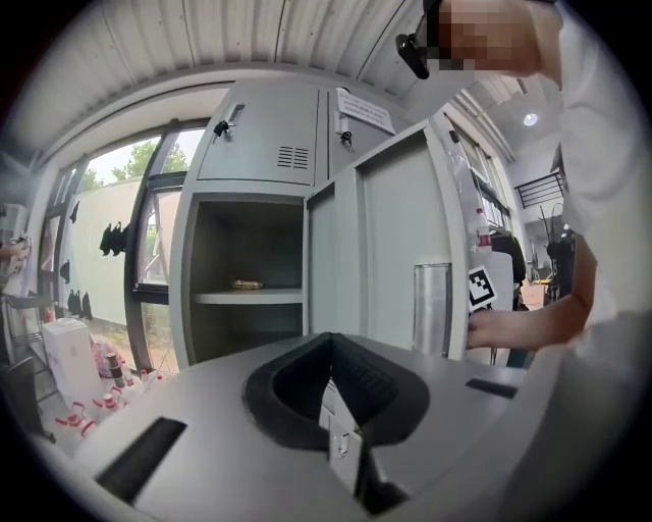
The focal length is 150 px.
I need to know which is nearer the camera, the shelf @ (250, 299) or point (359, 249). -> Point (359, 249).
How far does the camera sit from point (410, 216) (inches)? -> 6 inches.
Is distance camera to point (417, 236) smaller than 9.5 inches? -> Yes.
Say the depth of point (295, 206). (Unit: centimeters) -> 33 centimeters.
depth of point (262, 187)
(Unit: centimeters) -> 29 centimeters.
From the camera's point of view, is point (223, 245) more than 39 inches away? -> No.
